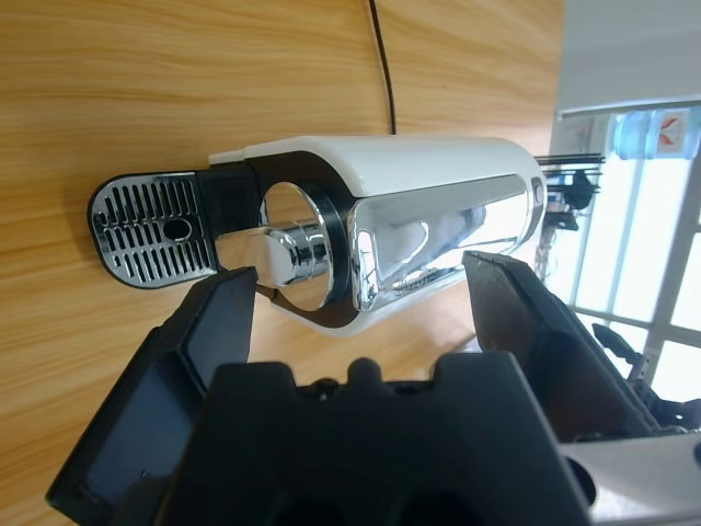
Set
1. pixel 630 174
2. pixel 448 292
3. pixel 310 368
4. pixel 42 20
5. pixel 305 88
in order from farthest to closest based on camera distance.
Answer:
pixel 630 174
pixel 448 292
pixel 310 368
pixel 305 88
pixel 42 20

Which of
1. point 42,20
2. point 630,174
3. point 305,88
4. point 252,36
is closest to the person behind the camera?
point 42,20

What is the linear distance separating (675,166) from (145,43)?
222.8 cm

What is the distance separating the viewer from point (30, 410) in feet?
0.75

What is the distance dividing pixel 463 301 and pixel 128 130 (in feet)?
1.97

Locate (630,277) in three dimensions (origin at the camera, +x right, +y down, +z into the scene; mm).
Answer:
(1562, -37, 1846)

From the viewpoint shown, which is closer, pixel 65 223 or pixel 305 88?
pixel 65 223

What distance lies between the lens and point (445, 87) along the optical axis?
47.0cm

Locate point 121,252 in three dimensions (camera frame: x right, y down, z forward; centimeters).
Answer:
(-16.6, -2.2, 22.8)

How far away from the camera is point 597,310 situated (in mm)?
2012

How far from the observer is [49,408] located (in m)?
0.24

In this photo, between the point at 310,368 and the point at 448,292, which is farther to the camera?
the point at 448,292

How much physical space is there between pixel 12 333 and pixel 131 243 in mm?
98

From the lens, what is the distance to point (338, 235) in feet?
0.51

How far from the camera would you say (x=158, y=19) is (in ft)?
0.75

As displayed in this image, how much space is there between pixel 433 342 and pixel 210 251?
1.518 feet

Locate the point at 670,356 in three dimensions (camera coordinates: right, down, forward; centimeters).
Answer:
(179.7, 41.5, 182.5)

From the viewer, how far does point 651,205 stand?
167.9cm

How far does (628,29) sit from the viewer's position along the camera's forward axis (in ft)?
4.68

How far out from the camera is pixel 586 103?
5.314ft

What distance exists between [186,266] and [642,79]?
209.6 cm

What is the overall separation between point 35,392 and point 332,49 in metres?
0.39

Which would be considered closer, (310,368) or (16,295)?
(16,295)
